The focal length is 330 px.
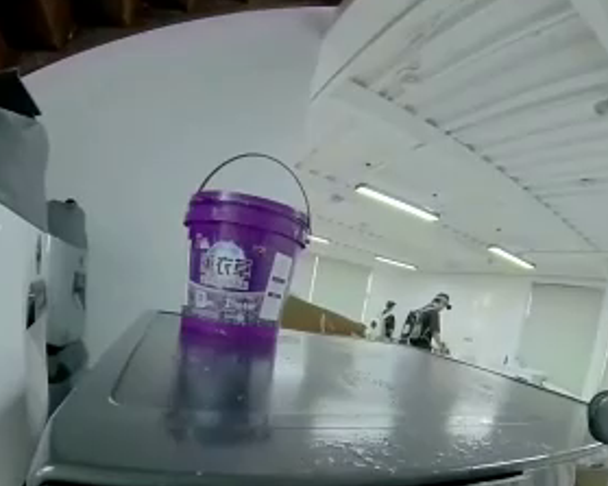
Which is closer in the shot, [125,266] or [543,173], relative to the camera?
[125,266]

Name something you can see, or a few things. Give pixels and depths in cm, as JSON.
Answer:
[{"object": "purple lidded bucket", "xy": [242, 258], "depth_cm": 39.0}]

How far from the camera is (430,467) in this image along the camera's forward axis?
0.103 m

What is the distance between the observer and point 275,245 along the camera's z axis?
40.8cm

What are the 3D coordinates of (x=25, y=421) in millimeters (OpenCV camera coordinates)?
(-332, 178, 280)

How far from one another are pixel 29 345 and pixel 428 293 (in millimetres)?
6331

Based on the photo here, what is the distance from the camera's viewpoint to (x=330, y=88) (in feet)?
7.744

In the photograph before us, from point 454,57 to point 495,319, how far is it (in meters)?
4.868

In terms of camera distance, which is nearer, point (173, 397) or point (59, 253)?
point (173, 397)

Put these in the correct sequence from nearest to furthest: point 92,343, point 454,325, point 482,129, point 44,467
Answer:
point 44,467
point 92,343
point 482,129
point 454,325

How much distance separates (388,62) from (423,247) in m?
4.141

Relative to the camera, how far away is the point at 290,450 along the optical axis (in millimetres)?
107

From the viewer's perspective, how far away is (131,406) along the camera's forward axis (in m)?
0.125

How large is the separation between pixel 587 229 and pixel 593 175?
136.1cm

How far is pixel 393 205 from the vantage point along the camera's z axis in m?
4.049

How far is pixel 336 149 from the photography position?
11.858 ft

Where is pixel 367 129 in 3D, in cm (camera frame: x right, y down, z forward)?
(55.7, -104.9, 307.6)

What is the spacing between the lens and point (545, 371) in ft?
14.603
